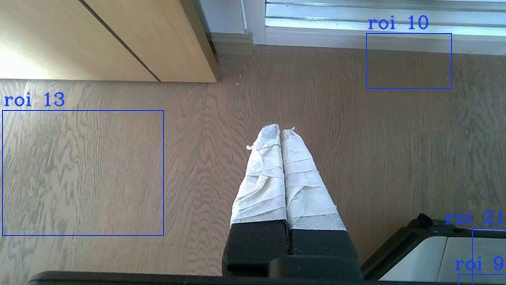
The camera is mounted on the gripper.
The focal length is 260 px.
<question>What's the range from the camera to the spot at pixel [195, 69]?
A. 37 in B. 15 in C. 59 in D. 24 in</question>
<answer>D</answer>
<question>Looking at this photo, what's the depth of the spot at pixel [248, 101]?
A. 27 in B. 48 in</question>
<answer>A</answer>
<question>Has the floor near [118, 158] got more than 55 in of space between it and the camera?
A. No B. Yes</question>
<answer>A</answer>
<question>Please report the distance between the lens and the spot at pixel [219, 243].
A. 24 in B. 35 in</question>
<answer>A</answer>
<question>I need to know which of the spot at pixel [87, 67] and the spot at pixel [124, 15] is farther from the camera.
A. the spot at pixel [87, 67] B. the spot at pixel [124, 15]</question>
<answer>A</answer>
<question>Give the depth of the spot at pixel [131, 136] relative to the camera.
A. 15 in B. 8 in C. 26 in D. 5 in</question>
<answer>C</answer>
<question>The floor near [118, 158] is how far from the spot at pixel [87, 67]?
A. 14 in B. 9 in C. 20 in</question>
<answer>B</answer>
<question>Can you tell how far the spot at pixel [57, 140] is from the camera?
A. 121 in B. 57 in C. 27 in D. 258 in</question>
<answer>C</answer>
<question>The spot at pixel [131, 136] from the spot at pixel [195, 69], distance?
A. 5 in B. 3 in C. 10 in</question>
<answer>C</answer>
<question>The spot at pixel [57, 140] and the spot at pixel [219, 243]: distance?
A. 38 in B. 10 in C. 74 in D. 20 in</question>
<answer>D</answer>
